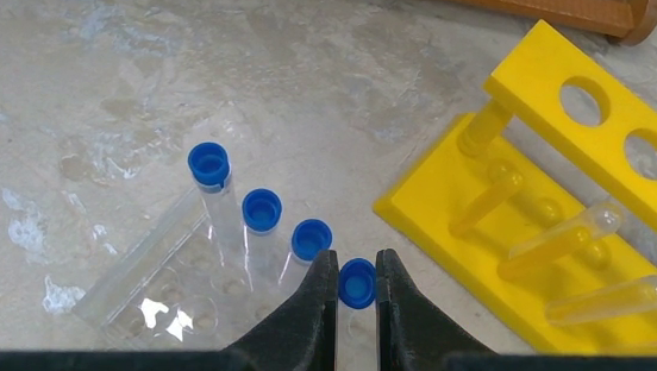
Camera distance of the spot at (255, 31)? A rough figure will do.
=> Somewhere near 0.29 m.
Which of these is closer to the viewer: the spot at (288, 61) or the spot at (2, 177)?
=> The spot at (2, 177) is closer.
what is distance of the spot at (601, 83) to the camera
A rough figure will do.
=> Maybe 0.20 m.
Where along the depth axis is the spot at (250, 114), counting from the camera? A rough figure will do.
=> It's about 0.28 m away.
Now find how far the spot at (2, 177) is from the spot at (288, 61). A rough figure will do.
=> Somewhere around 0.15 m.
